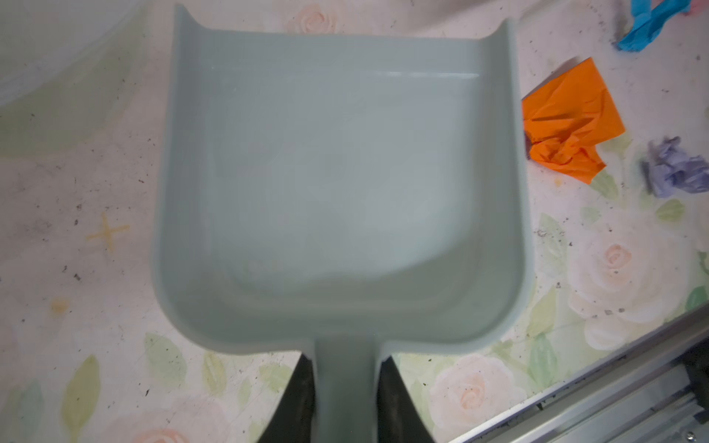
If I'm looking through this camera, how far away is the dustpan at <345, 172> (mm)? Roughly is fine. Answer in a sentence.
It's 104 mm away.

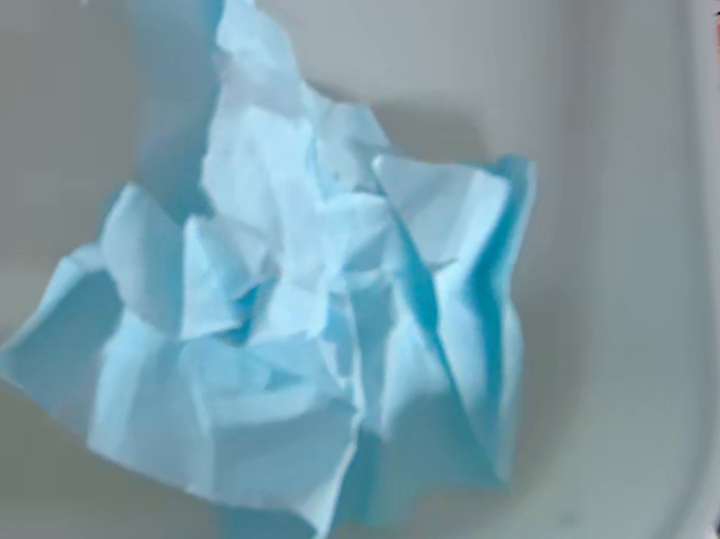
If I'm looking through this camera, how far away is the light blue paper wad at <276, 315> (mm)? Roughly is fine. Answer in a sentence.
It's 94 mm away.

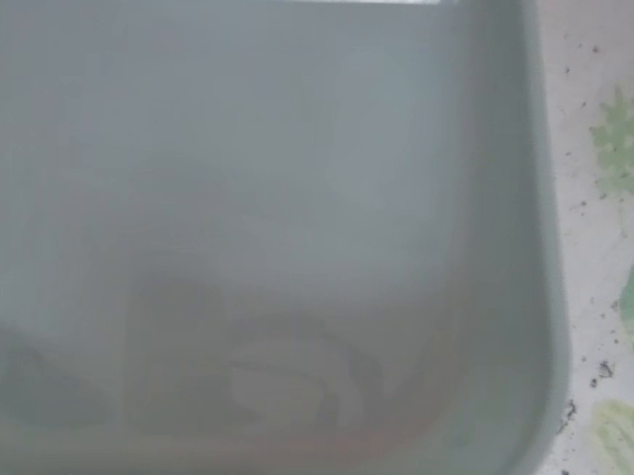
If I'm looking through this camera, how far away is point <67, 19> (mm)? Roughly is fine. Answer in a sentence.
It's 101 mm away.

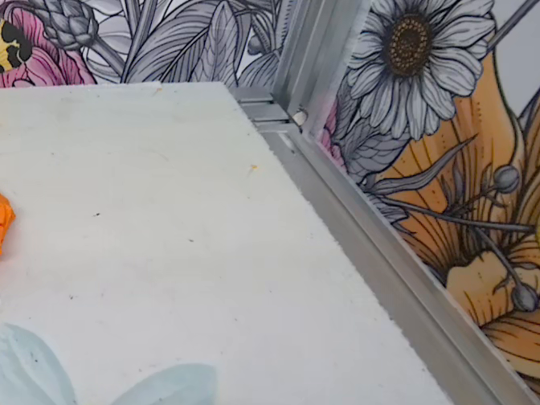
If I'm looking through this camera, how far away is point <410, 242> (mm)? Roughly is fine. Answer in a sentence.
It's 448 mm away.

